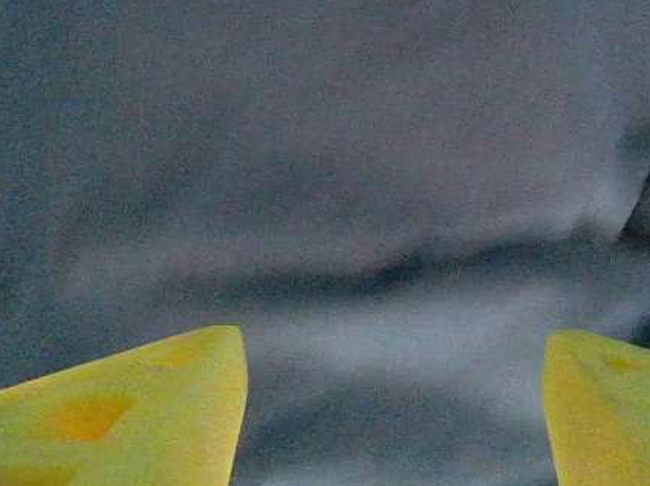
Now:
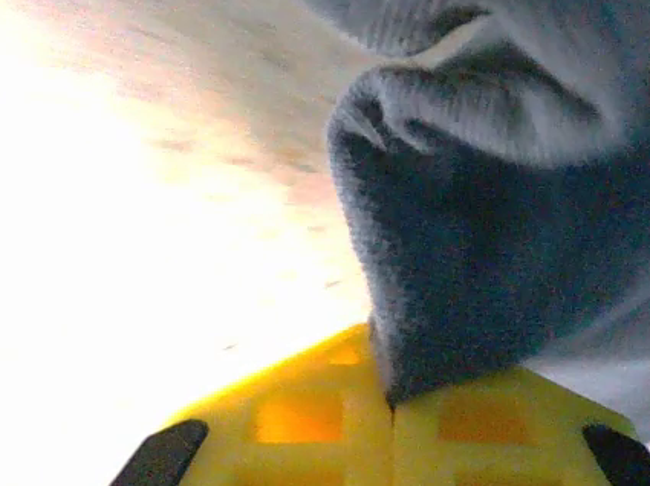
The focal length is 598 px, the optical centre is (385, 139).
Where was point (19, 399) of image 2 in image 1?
out of view
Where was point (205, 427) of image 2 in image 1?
on the gripper
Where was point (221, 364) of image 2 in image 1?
out of view
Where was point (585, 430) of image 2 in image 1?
on the gripper
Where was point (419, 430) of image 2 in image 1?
on the gripper
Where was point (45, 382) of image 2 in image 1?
out of view
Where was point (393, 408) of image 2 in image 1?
on the gripper
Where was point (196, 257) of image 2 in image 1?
out of view
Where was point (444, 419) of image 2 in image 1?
on the gripper
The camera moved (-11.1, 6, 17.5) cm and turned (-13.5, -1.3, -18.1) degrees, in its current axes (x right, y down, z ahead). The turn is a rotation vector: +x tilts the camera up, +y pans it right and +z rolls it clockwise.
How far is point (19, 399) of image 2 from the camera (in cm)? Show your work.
Match in image 1: out of view, so can't triangulate
Estimated depth: about 11.3 cm
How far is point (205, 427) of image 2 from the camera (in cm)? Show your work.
Match in image 1: it moves with the camera, so can't triangulate
Estimated depth: about 6.2 cm
